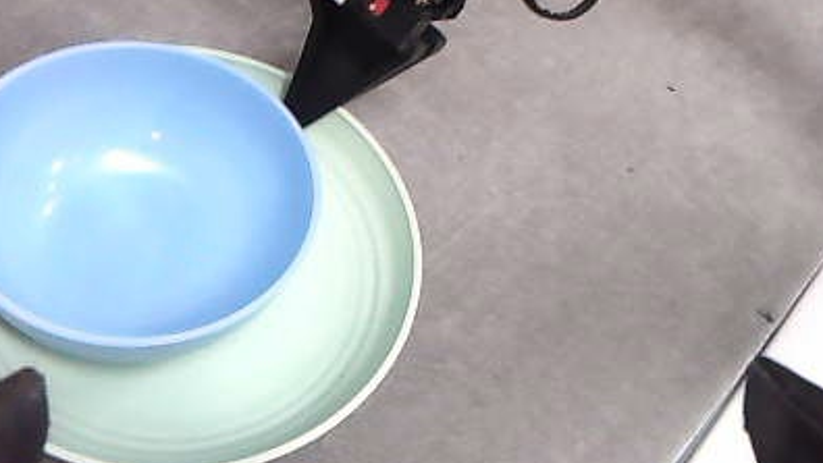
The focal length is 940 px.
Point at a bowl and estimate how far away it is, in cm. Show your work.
Location: (125, 192)
Endpoints: (5, 316), (244, 77)
Size in pixels = sqrt((244 - 5)^2 + (316 - 77)^2) = 338 px
Real size ≈ 14.6 cm
Depth = focal length * real size / size in pixels = 940 * 14.6 / 338 = 40.6 cm
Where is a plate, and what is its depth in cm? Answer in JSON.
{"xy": [341, 308], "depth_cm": 42.9}
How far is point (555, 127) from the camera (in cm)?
54.1
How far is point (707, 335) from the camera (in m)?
0.47
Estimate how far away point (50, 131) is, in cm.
41.3
